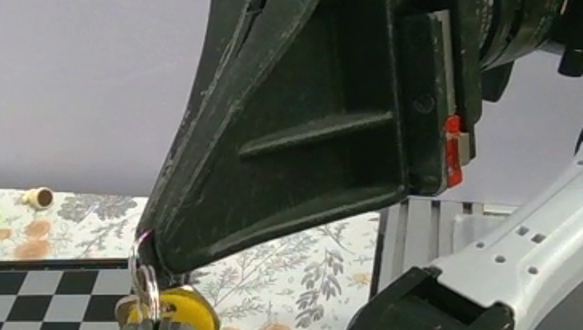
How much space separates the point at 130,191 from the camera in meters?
0.791

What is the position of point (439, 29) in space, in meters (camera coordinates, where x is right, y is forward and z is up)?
(0.037, 0.195, 0.035)

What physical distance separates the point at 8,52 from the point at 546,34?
594mm

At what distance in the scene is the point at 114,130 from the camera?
75.4 cm

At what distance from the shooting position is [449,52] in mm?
201

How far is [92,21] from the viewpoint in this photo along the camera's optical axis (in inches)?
27.29

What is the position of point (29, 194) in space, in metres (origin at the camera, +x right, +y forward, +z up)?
(-0.303, 0.763, -0.032)

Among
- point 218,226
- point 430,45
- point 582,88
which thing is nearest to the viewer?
point 218,226

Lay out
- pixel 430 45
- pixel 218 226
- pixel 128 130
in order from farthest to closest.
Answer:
pixel 128 130, pixel 430 45, pixel 218 226

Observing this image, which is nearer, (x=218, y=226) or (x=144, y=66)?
(x=218, y=226)

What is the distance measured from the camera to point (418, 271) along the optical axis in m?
0.418

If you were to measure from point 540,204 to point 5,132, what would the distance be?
58.4cm

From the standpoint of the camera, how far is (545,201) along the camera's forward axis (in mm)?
462

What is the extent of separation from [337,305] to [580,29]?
0.356m

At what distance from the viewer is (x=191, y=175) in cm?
16.7

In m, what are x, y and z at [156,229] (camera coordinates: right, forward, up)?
(-0.032, 0.161, -0.015)

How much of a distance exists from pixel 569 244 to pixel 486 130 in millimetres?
289

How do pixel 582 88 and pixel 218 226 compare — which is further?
pixel 582 88

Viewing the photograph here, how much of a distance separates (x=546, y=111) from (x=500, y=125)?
0.040m

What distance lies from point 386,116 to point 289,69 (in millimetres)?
31

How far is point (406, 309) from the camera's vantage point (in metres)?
0.394

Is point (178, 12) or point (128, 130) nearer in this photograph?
point (178, 12)

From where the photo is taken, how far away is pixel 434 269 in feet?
1.375
